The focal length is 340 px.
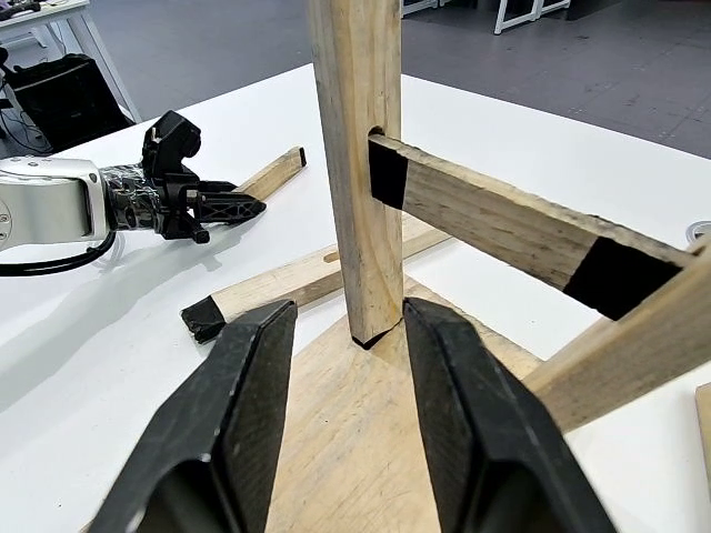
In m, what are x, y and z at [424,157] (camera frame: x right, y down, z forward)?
(0.027, -0.048, 0.124)

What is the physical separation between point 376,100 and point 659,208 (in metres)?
0.319

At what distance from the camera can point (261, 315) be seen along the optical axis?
8.1 centimetres

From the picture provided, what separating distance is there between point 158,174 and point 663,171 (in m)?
0.477

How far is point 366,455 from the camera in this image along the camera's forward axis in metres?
0.177

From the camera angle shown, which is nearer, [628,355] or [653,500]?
[628,355]

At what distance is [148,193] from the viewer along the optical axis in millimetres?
284

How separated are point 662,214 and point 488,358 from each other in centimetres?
34.6

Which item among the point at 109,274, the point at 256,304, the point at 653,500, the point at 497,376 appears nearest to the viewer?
the point at 497,376

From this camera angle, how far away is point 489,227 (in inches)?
4.65

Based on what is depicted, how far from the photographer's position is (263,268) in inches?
12.34

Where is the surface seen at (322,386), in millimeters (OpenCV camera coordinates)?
(-19, 62, 210)

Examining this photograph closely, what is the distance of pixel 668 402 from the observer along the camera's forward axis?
19.7 centimetres

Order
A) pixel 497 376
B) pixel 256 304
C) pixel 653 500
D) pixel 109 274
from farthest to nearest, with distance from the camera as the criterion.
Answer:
1. pixel 109 274
2. pixel 256 304
3. pixel 653 500
4. pixel 497 376

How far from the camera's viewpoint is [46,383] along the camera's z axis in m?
0.251

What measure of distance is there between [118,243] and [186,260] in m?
0.089

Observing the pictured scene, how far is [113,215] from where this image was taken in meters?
0.276

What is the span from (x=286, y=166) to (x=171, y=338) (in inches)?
9.01

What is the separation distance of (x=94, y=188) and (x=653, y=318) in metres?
0.331

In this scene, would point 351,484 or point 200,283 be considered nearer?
point 351,484

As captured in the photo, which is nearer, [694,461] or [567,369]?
[567,369]

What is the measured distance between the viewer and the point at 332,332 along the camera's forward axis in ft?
0.789

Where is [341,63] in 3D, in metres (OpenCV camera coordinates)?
(-0.004, -0.074, 0.111)
